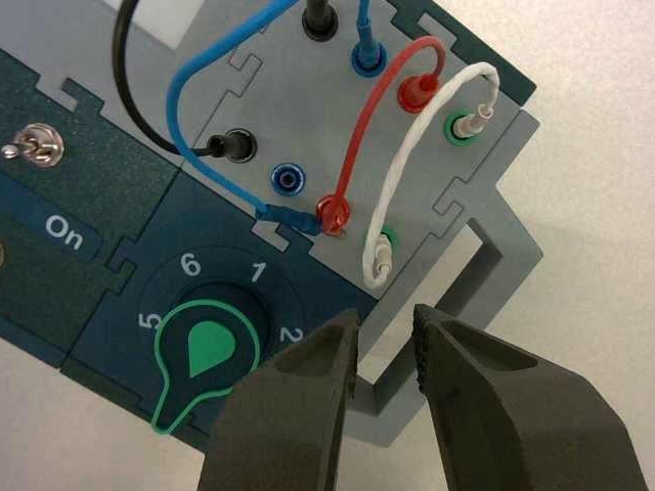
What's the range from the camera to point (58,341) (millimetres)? 200 millimetres.
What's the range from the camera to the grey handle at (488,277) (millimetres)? 184 millimetres.
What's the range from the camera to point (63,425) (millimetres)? 311 millimetres.
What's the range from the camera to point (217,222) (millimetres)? 185 millimetres.
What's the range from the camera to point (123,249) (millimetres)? 189 millimetres.
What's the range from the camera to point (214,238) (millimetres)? 186 millimetres.
